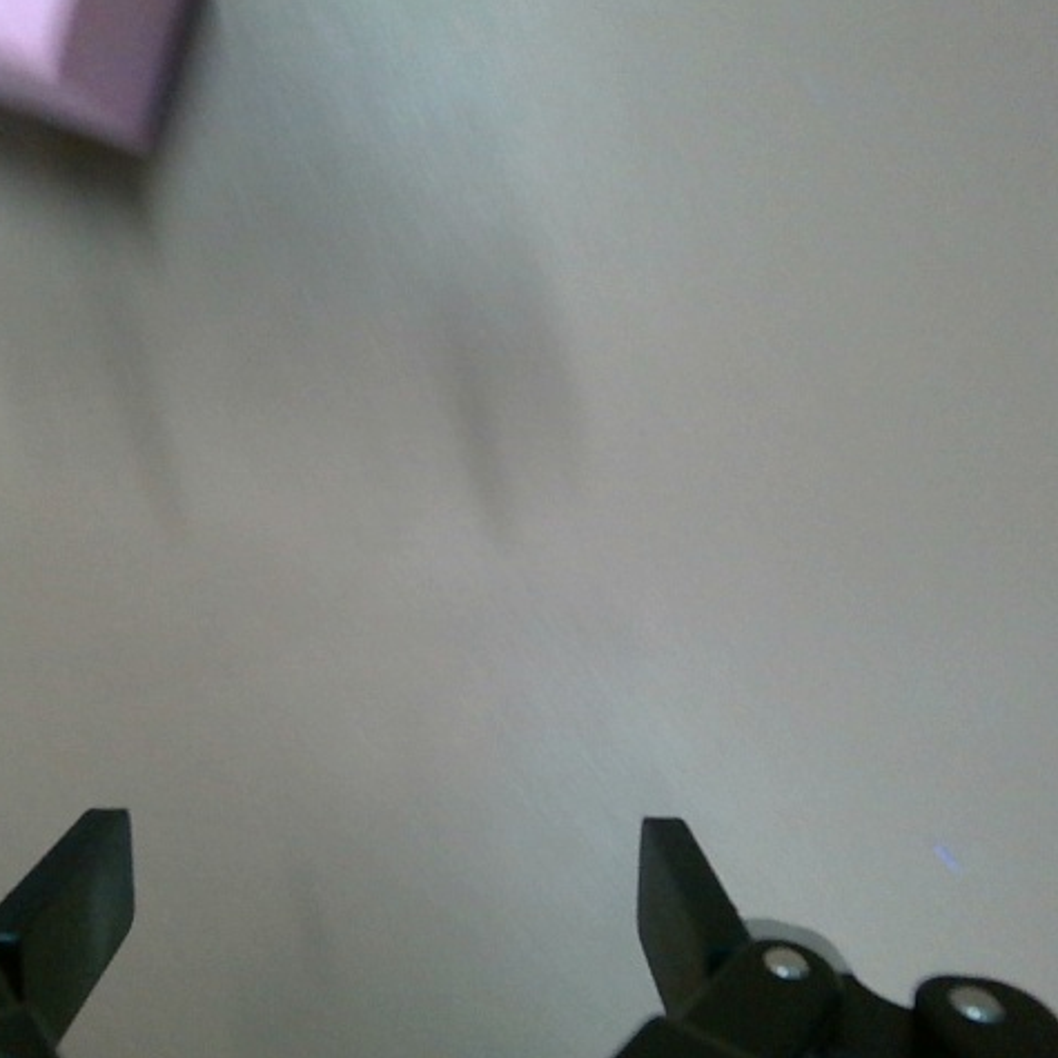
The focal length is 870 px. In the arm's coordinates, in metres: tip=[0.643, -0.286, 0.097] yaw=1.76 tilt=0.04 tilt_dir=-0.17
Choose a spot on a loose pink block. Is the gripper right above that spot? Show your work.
Loose pink block: at (34, 47)
Spot straight below the gripper: (413, 693)
Error right in the picture ≈ -0.077 m
Error up in the picture ≈ 0.167 m
Picture right, in the arm's axes = (cos(yaw), sin(yaw)) = (cos(1.76), sin(1.76)) = (-0.188, 0.982)
Picture up, in the arm's axes = (-sin(yaw), cos(yaw)) = (-0.982, -0.188)
Move = error right × picture right + error up × picture up = -0.077 × (-0.188, 0.982) + 0.167 × (-0.982, -0.188) = (-0.150, -0.107) m
New position = tip + move = (0.643, -0.286) + (-0.150, -0.107) = (0.493, -0.393) m
Length of the move = √((-0.150)² + (-0.107)²) = 0.184 m
Lined up (within 0.02 m)? 0.184 ≥ 0.02, so no
